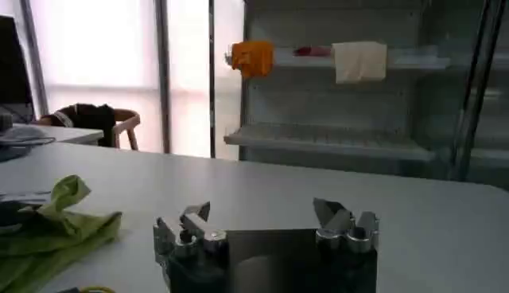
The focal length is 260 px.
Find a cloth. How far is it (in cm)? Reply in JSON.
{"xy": [361, 56], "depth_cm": 103.9}
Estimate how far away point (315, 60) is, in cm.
110.4
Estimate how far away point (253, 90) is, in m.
1.548
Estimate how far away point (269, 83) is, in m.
1.510
